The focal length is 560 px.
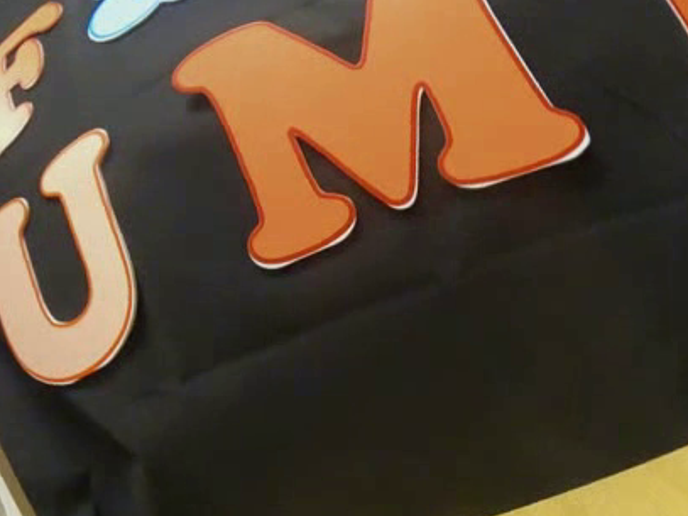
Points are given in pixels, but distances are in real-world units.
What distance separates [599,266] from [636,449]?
238 millimetres

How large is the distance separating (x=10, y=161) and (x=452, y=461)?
0.81m

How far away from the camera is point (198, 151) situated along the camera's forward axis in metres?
0.60

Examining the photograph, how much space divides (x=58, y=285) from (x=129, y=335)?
152 mm

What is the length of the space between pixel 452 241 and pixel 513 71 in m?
0.21

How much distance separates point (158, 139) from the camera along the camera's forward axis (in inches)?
24.45

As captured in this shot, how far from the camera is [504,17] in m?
0.52

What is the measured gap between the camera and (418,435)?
1.810 feet

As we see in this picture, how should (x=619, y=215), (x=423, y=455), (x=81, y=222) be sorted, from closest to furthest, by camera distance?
(x=619, y=215), (x=423, y=455), (x=81, y=222)

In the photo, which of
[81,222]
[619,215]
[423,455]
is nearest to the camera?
[619,215]

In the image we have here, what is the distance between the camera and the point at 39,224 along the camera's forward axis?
69.1cm

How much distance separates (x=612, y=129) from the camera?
495 mm

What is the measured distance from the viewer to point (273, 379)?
1.919 feet

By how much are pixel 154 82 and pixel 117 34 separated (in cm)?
15.9

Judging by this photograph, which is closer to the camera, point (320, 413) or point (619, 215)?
point (619, 215)

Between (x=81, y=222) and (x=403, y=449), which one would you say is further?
(x=81, y=222)

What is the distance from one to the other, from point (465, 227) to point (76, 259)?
49.0 centimetres

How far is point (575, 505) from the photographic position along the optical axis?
0.49m

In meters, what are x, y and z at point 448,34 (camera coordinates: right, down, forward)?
(0.102, -0.277, 0.526)

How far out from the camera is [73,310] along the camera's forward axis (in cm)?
66.4

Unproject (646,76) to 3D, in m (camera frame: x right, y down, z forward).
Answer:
(0.305, -0.242, 0.485)

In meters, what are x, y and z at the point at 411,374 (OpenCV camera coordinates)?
(0.071, 0.138, 0.549)

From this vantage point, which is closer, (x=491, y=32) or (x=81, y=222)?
(x=491, y=32)
